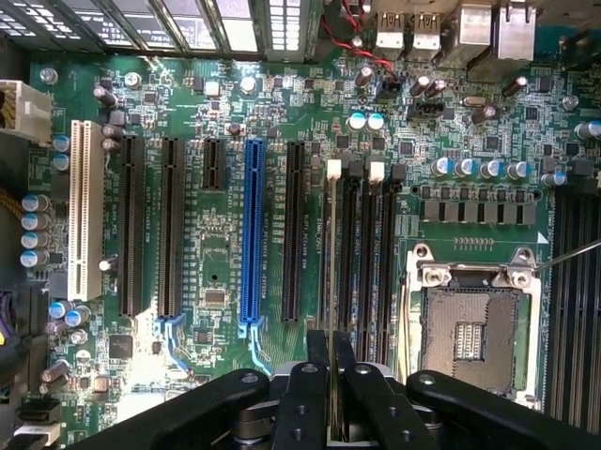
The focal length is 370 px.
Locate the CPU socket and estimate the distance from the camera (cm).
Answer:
(474,323), 19.4 cm

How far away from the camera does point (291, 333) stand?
192 millimetres

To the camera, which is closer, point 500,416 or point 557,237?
point 500,416

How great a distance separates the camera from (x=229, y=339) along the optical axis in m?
0.191

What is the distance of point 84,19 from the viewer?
15.7cm

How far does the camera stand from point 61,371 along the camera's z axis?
0.184 meters

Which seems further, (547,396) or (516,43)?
(547,396)

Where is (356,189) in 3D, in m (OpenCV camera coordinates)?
(0.028, -0.020, 0.184)

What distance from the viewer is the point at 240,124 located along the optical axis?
0.620 ft

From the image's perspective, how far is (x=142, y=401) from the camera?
19.0 centimetres

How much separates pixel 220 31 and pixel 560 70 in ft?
0.579

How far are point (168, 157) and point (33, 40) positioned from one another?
0.085m

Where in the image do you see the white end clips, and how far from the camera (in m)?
(335, 169), 0.173 m

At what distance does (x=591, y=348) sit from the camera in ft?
0.646

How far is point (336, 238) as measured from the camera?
0.191 metres

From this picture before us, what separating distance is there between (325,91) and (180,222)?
0.100 meters

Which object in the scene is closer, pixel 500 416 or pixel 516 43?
pixel 500 416

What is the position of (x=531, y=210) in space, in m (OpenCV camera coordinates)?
(0.119, -0.010, 0.188)

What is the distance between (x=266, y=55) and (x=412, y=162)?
0.092 m

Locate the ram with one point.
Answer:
(332,262)
